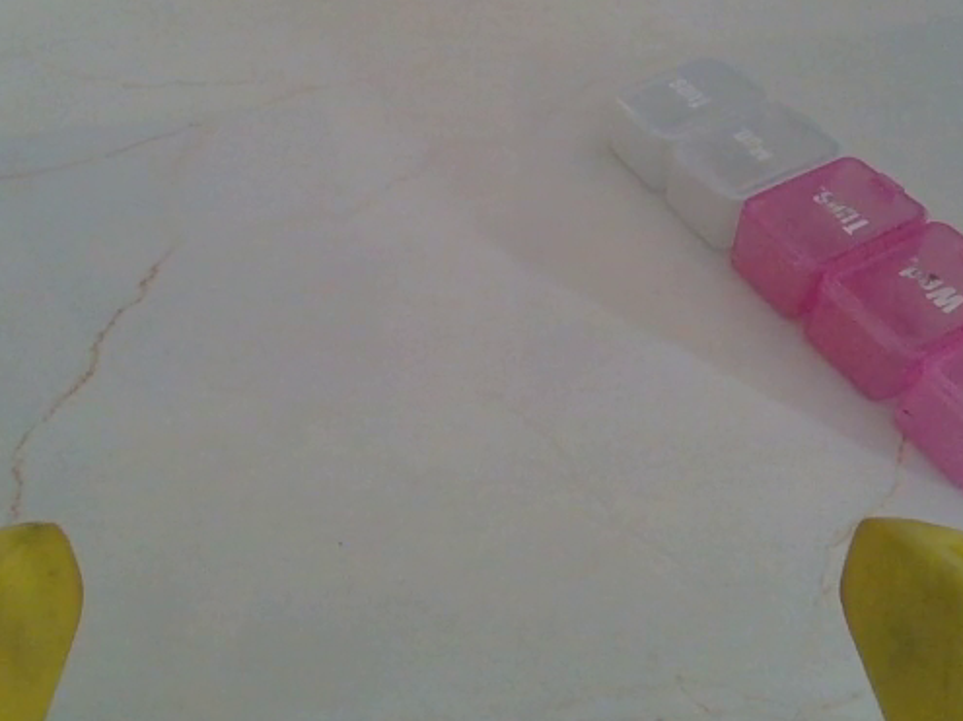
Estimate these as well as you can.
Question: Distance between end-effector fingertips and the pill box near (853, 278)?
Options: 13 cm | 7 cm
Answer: 13 cm

